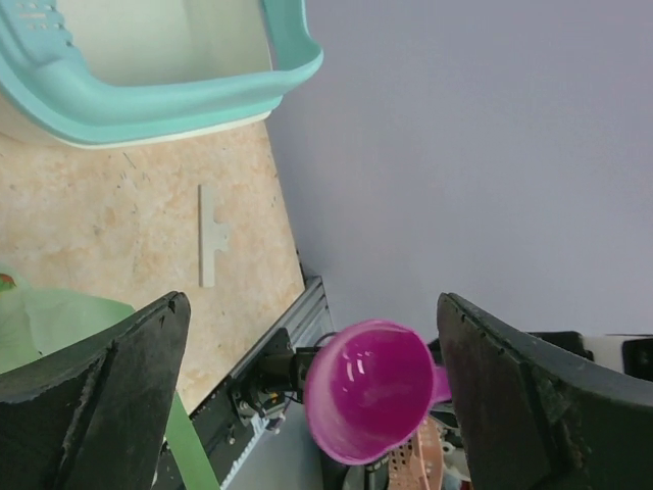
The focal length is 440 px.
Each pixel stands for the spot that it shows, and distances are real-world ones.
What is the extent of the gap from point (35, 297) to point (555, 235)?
80.5 cm

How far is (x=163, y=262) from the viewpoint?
55.9 centimetres

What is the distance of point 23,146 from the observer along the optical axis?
1.320 feet

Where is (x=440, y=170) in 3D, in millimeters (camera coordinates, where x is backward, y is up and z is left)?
(-839, 140, -214)

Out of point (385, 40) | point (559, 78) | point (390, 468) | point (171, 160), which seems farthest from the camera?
point (390, 468)

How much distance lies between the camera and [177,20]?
62.7cm

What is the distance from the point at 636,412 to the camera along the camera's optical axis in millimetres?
59

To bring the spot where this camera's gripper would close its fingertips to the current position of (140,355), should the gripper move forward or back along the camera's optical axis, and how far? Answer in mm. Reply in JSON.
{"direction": "back", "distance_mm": 44}

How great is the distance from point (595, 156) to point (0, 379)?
0.859 meters

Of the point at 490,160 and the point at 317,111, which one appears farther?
the point at 317,111

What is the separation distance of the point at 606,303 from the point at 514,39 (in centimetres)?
50.0

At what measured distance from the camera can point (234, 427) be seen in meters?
0.647

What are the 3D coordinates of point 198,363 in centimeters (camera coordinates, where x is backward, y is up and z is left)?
(-60.0, -16.4, 17.7)

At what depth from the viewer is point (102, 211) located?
1.571 ft

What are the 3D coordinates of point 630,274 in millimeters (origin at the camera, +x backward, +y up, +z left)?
(-791, -51, -537)

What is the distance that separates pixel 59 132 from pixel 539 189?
74.5cm

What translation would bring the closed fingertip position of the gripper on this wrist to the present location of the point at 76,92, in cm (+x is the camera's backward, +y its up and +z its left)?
(-16.9, 13.3, 18.1)

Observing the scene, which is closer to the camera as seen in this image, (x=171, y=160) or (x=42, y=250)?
(x=42, y=250)

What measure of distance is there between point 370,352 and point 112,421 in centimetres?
15.4

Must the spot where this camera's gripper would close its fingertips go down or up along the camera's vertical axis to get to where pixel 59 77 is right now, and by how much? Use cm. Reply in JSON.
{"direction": "up", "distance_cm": 14.0}

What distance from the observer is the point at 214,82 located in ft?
1.428

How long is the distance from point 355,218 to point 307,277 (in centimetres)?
18.1

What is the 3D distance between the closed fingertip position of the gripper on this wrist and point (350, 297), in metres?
0.855

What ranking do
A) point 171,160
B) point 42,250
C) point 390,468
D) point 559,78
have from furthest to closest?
point 390,468
point 559,78
point 171,160
point 42,250

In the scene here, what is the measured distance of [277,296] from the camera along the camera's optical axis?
819mm

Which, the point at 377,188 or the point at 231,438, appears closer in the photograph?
the point at 231,438

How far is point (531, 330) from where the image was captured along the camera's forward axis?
2.900 ft
